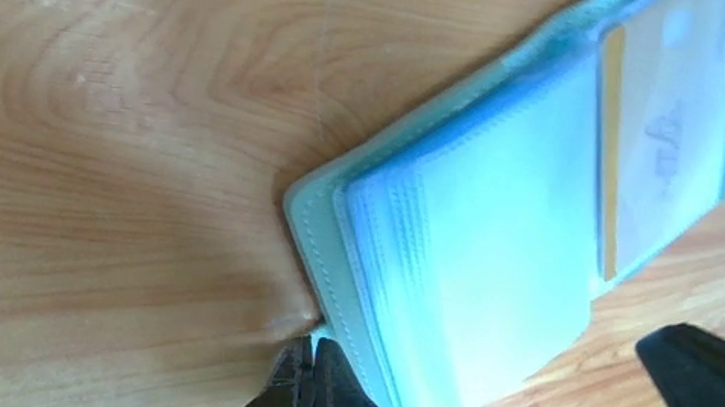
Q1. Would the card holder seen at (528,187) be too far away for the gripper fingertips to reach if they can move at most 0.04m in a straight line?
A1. Yep

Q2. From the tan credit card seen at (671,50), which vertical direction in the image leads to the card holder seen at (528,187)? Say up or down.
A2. Down

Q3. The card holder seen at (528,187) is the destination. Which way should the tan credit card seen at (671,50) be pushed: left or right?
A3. Left

